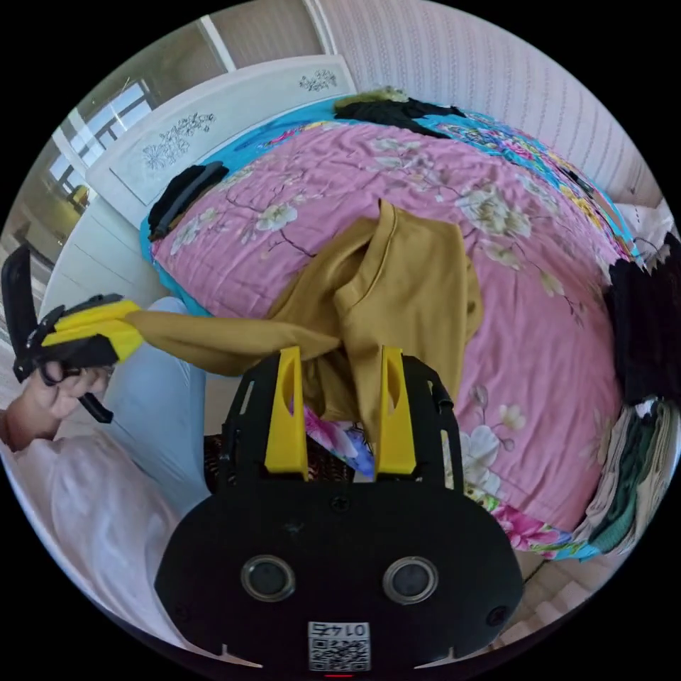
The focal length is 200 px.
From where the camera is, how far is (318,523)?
0.039 m

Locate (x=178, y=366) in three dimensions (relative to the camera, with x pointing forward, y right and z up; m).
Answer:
(0.338, -0.344, -0.038)

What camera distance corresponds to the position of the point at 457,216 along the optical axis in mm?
305

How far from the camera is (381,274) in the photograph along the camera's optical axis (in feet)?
0.724

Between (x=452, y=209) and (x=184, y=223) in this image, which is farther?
(x=184, y=223)

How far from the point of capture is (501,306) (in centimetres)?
24.1

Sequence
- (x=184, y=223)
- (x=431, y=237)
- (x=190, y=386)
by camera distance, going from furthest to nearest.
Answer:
(x=184, y=223) → (x=190, y=386) → (x=431, y=237)

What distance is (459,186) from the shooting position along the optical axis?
1.095ft

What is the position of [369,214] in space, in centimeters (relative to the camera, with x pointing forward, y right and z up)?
(32.9, 5.4, 25.4)

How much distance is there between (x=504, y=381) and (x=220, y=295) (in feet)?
1.651

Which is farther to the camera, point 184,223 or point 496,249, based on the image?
point 184,223

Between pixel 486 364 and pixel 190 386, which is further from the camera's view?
pixel 190 386

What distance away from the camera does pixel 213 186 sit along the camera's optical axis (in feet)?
1.674

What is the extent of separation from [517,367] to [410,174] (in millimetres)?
484

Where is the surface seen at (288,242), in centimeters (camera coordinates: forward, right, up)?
(33.5, -9.9, 19.6)

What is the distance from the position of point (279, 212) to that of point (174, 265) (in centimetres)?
34.5

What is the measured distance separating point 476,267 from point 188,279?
2.003ft

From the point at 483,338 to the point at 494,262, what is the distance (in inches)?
5.87

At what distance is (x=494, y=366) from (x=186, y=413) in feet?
1.720

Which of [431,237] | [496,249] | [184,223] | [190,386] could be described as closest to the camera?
[431,237]

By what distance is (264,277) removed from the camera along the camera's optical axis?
0.324 meters

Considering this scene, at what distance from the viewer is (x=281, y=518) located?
0.040 m

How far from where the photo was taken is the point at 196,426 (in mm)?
318
